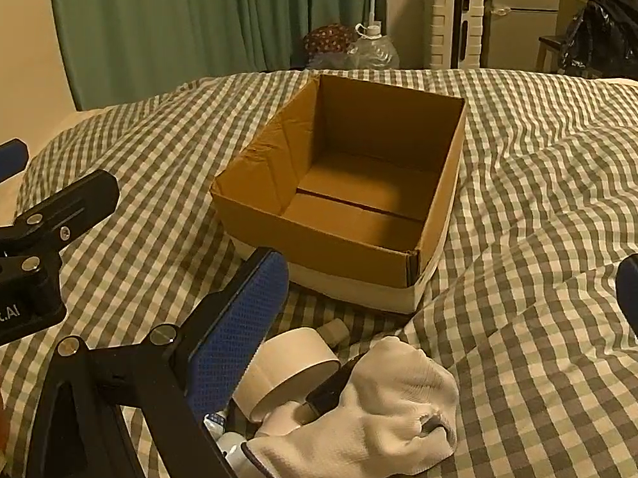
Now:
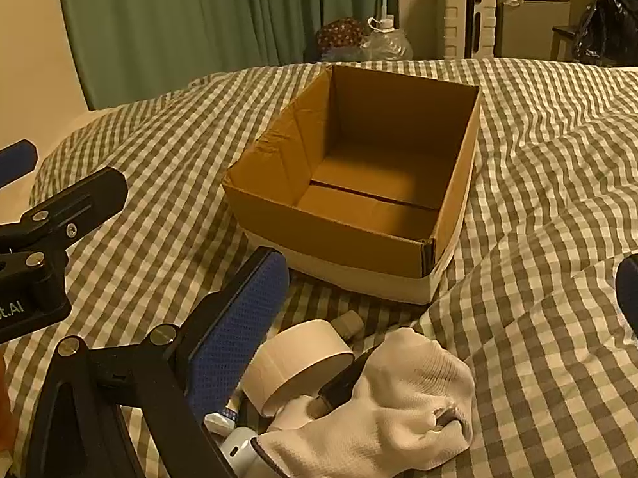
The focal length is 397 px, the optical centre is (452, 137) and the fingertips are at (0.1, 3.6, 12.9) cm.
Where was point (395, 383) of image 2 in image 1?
[381, 390]
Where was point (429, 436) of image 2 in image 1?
[414, 442]
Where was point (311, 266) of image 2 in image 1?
[298, 274]
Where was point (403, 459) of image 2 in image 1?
[389, 464]
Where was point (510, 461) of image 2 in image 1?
[494, 467]
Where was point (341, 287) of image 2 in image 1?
[326, 296]
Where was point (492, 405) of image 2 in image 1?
[476, 412]
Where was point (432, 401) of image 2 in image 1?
[417, 408]
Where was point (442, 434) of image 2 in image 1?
[427, 440]
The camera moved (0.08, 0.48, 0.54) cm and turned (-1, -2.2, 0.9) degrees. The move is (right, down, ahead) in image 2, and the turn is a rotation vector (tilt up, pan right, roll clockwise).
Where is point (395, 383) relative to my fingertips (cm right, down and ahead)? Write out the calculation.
Match in image 1: (381, 390)
Lens distortion: too large to triangulate
Depth by eye ~ 17.8 cm
Right of the camera ~ -3.0 cm
Down from the camera ~ 12.9 cm
Offset = (right, down, depth) - fingertips = (-3.0, 12.9, 17.8) - (0.1, 3.6, 12.9) = (-3.1, 9.3, 4.9) cm
Between the fingers? no
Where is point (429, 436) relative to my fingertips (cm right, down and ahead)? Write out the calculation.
Match in image 1: (414, 442)
Lens distortion: too large to triangulate
Depth by eye ~ 15.2 cm
Right of the camera ~ -1.1 cm
Down from the camera ~ 14.6 cm
Offset = (right, down, depth) - fingertips = (-1.1, 14.6, 15.2) - (0.1, 3.6, 12.9) = (-1.2, 11.0, 2.3) cm
Between the fingers? no
